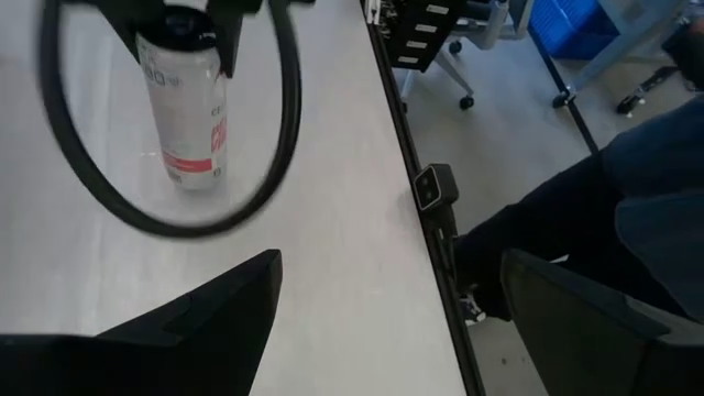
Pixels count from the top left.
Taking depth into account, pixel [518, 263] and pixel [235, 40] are 22.6 centimeters apart.
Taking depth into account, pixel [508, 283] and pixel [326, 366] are 28.0 centimeters apart.
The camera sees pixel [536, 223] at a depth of 83.9 centimeters.
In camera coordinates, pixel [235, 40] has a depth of 23.7 centimeters.
